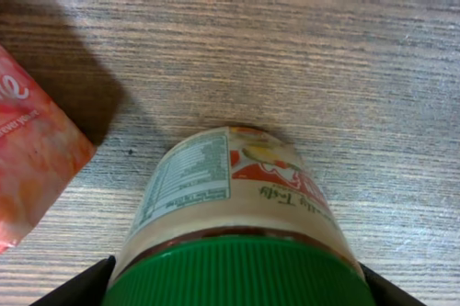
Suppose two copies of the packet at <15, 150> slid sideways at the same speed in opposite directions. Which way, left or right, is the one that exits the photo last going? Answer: right
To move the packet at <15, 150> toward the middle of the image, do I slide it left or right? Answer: right
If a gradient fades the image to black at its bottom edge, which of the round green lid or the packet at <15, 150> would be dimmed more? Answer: the round green lid
